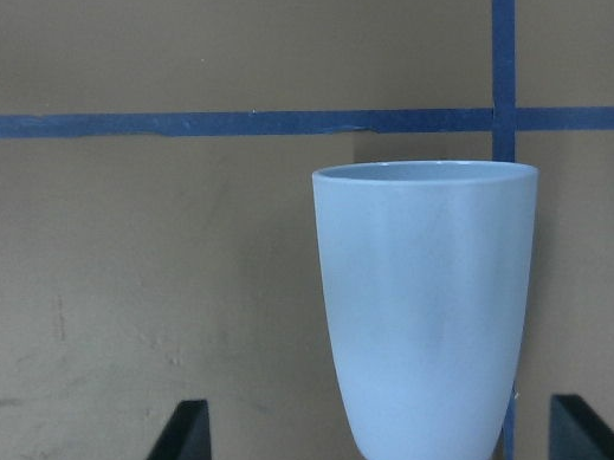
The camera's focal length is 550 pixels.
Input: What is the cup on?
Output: A grey-brown flat surface
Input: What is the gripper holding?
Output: Nothing
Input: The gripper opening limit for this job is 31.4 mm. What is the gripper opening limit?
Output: 31.4 mm
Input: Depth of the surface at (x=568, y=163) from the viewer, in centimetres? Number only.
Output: 22.8
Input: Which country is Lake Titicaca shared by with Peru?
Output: Bolivia
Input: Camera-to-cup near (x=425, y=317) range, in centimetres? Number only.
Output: 17.3
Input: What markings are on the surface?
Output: Dark blue straight lines cross it at right angles.
